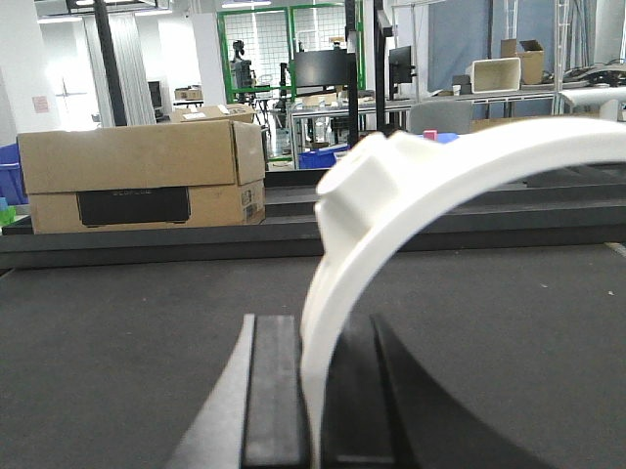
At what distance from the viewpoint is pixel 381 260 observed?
83mm

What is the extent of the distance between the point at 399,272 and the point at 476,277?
13.4 cm

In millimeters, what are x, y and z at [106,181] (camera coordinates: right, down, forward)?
(-429, -78, 1016)

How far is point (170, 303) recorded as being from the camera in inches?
33.84

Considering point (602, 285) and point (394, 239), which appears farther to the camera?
point (602, 285)

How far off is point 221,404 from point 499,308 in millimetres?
740

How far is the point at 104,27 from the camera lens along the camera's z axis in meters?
1.774

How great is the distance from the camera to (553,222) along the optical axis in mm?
928

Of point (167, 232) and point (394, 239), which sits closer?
point (394, 239)

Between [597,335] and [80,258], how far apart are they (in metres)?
0.970

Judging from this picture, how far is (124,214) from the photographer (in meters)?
1.033

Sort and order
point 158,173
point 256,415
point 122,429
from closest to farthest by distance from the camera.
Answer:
point 256,415 < point 122,429 < point 158,173

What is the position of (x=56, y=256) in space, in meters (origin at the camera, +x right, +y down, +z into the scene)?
(-0.552, 0.082, 1.055)

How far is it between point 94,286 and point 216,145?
0.368 m

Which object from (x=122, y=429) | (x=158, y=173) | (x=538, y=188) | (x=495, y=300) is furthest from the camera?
(x=538, y=188)

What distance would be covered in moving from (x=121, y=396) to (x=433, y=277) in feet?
1.746

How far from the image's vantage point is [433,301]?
2.577 feet

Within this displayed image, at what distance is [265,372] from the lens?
0.091 metres

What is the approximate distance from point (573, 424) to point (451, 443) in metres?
0.548

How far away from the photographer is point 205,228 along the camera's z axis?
999 mm

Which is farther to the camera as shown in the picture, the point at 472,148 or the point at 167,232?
the point at 167,232

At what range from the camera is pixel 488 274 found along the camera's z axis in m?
0.862

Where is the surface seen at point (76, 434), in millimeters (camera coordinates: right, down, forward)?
(-273, 251, 567)
